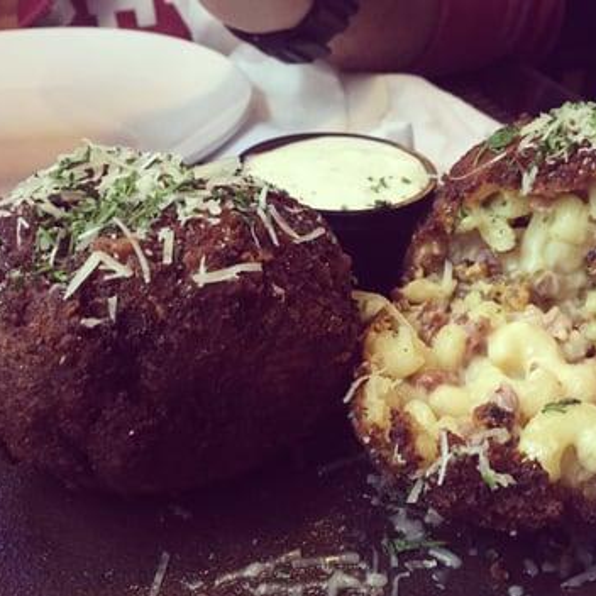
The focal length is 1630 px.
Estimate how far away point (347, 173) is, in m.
0.541
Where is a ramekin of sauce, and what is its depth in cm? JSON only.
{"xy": [353, 193], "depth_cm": 52.8}
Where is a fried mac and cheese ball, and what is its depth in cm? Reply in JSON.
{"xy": [566, 320], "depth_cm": 44.8}
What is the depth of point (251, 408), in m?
0.432
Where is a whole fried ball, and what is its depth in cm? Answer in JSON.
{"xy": [149, 322], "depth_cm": 41.3}
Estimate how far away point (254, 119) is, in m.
0.719
